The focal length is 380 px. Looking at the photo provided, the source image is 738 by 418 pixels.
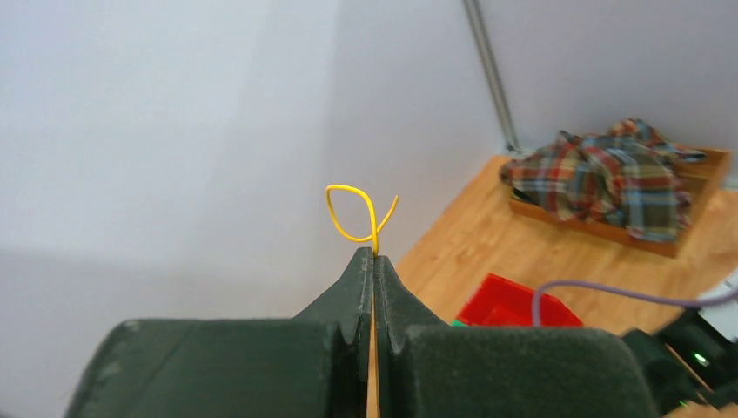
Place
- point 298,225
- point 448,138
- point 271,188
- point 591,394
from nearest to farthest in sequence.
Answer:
point 591,394, point 271,188, point 298,225, point 448,138

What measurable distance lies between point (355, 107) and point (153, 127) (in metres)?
0.390

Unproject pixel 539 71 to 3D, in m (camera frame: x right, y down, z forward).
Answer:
(0.407, -0.351, 0.929)

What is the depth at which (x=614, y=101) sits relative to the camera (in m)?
0.846

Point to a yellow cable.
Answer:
[348, 191]

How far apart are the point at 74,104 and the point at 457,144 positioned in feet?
2.709

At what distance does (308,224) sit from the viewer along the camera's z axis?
2.660 feet

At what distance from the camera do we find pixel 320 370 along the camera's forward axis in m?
0.035

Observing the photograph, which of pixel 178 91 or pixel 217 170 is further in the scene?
pixel 217 170

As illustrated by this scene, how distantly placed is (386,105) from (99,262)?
628 mm

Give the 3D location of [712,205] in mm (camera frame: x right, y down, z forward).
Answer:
(653, -15, 720)

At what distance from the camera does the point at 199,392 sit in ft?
0.101

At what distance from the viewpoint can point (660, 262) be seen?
690 mm

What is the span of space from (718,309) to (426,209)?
0.694 m

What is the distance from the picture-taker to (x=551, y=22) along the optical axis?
0.824 m

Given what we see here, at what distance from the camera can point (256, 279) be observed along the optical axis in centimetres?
76.7

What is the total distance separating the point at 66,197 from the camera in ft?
1.802

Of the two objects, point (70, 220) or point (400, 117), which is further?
point (400, 117)
